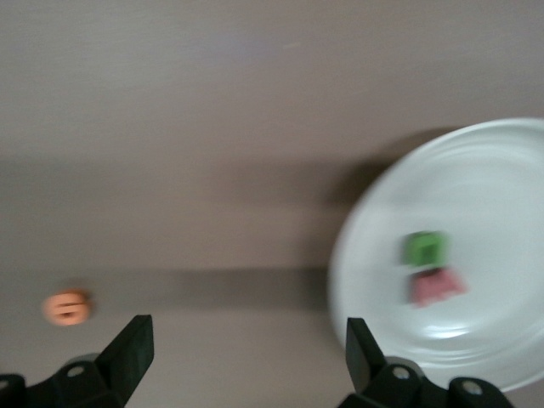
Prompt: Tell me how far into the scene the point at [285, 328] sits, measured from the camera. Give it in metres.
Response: Close to 0.249 metres.

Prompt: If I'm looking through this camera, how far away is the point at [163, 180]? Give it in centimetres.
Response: The depth is 21.6 centimetres.

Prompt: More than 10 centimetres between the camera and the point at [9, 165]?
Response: yes

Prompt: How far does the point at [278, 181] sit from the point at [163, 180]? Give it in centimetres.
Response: Somewhere around 7.5 centimetres.

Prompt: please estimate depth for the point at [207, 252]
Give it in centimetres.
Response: Somewhere near 23.1 centimetres.

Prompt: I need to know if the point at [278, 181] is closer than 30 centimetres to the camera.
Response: yes

